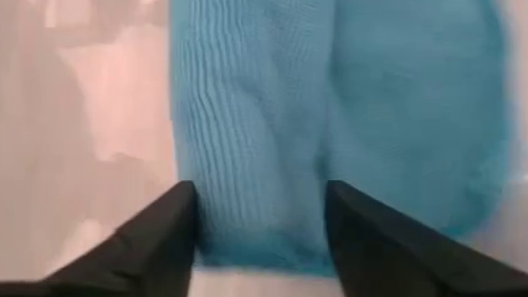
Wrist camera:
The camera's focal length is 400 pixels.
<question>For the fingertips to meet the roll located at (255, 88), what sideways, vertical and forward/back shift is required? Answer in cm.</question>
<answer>0.2 to the left, 2.6 up, 1.5 forward</answer>
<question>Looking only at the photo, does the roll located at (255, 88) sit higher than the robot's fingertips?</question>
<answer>yes</answer>
